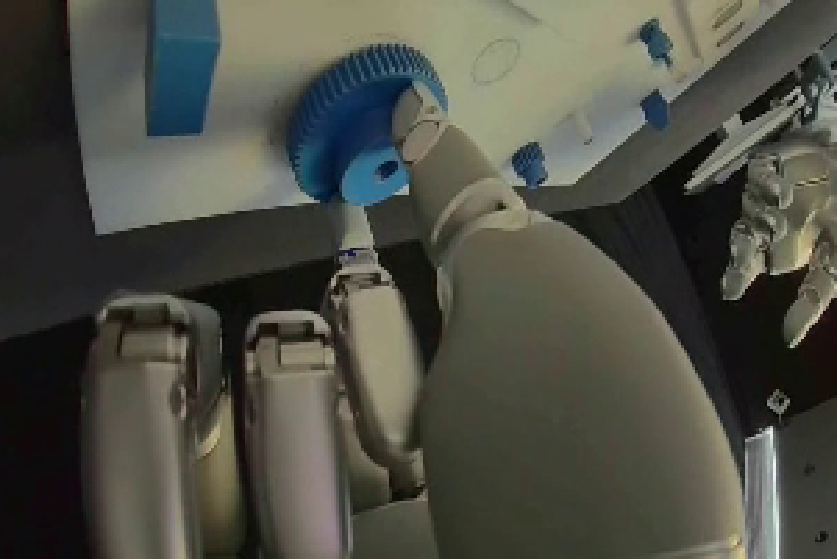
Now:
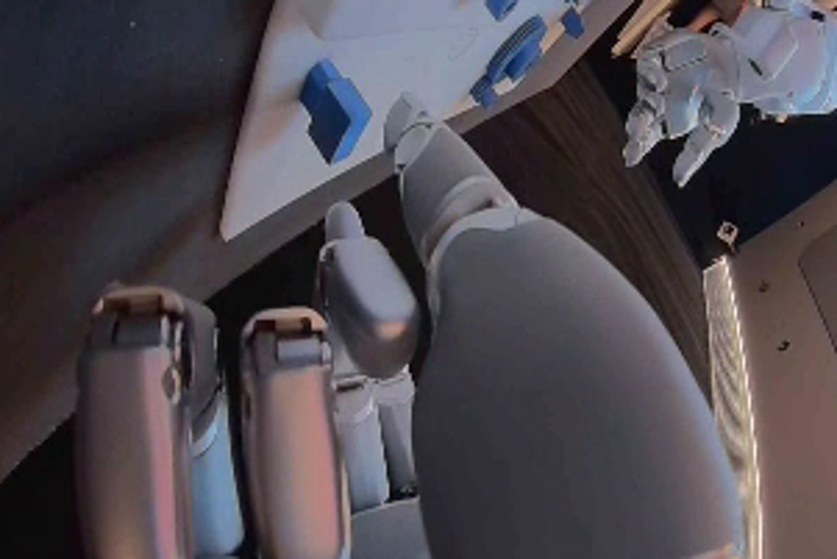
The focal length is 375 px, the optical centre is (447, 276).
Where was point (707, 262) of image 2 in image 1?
[751, 431]
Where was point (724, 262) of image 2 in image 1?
[769, 434]
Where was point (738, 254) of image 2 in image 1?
[786, 428]
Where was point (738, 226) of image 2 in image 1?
[790, 397]
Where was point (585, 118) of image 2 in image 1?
[648, 254]
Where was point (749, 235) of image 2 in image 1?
[800, 408]
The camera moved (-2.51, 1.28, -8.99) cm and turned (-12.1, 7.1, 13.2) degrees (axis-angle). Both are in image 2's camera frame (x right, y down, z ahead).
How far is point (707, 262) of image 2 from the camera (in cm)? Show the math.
Same point in image 1: (751, 431)
Lens distortion: too large to triangulate
Depth ≈ 274.7 cm
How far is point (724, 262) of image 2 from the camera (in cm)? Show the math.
Same point in image 1: (769, 434)
Lens distortion: too large to triangulate
Depth ≈ 265.3 cm
